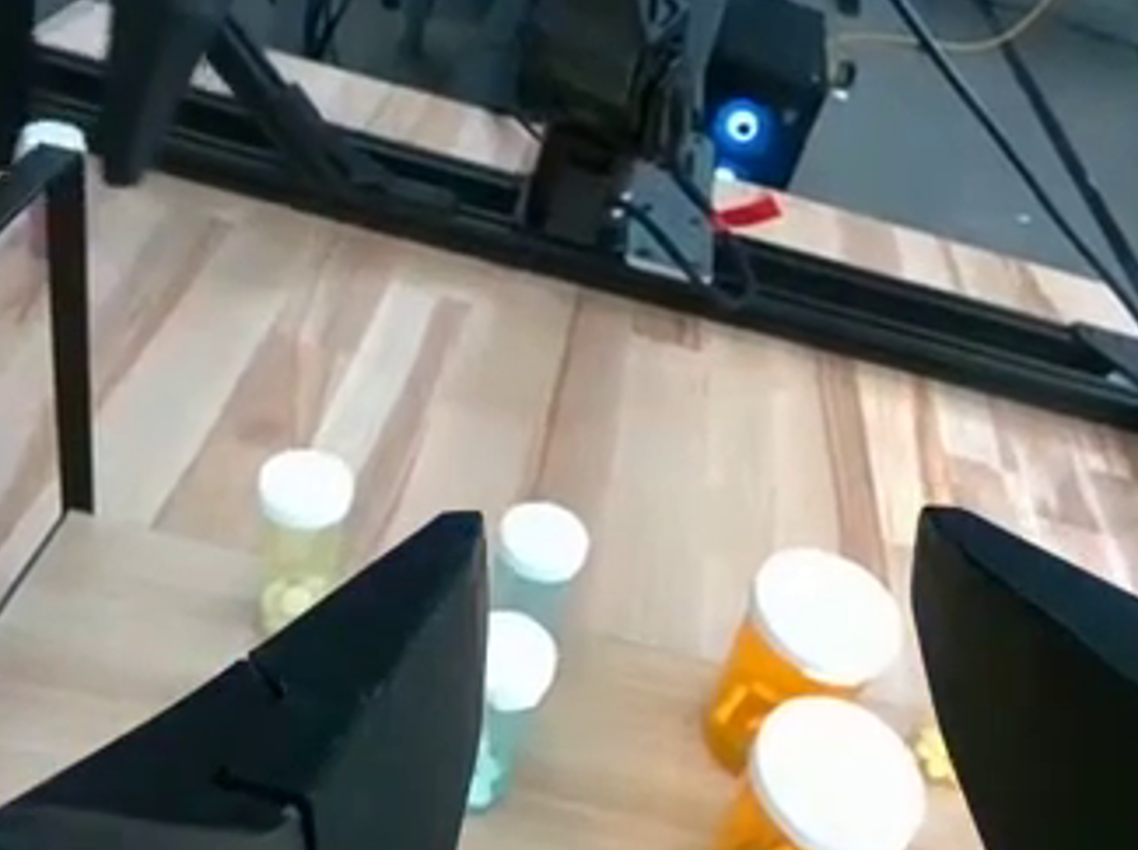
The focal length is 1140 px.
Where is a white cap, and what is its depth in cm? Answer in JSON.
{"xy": [831, 764], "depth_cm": 28.8}
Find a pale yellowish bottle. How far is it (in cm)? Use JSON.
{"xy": [302, 473], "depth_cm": 32.6}
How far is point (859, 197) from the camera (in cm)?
268.4
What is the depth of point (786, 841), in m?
0.28
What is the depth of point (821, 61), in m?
1.98
